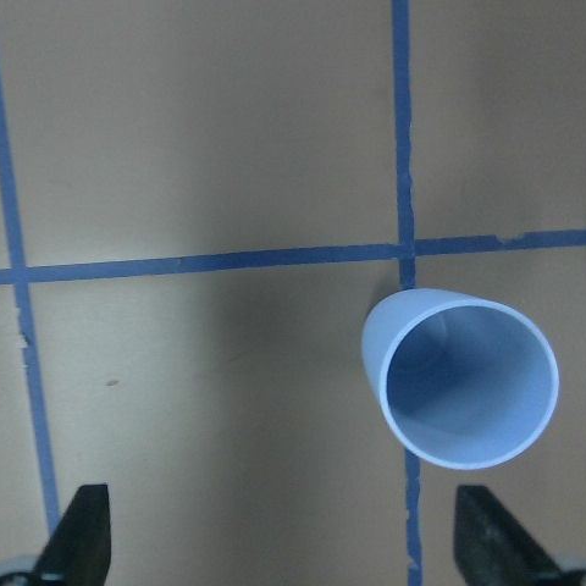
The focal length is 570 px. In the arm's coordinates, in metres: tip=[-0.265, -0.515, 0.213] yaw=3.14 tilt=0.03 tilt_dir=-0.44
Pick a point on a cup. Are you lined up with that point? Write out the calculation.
Cup: pixel (463, 371)
Where the gripper would land: (263, 352)
Offset right in the picture ≈ 0.115 m
Offset up in the picture ≈ -0.008 m
Picture right, in the arm's axes = (cos(yaw), sin(yaw)) = (cos(3.14), sin(3.14)) = (-1.000, 0.002)
Picture up, in the arm's axes = (-sin(yaw), cos(yaw)) = (-0.002, -1.000)
Move = offset right × picture right + offset up × picture up = 0.115 × (-1.000, 0.002) + (-0.008) × (-0.002, -1.000) = (-0.115, 0.008) m
New position = tip + move = (-0.265, -0.515) + (-0.115, 0.008) = (-0.380, -0.507) m
Length of the move = √((-0.115)² + 0.008²) = 0.115 m
Lined up (within 0.02 m)? 0.115 ≥ 0.02, so no
